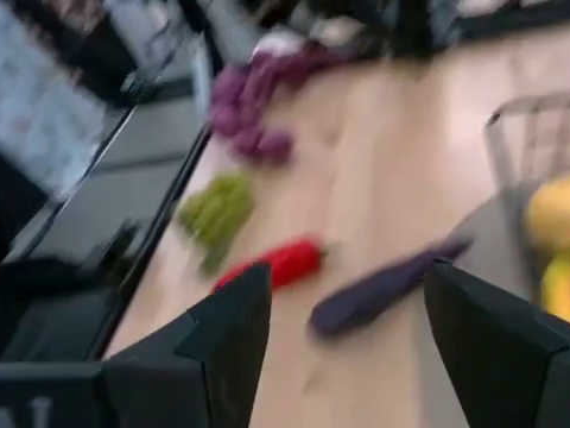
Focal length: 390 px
The surface at (551,291) has a depth from the camera of 0.27 m.
Of the two, the surface at (507,411) and the surface at (103,333), the farther is the surface at (103,333).
The segment joining the surface at (103,333) and the surface at (505,69) has a length of 0.63 m.
The surface at (397,93) lies at roughly 0.58 m from the camera.
Relative to the camera, the surface at (272,358) sits at a depth of 0.36 m.
In camera coordinates, the surface at (505,69) has a depth of 0.53 m.
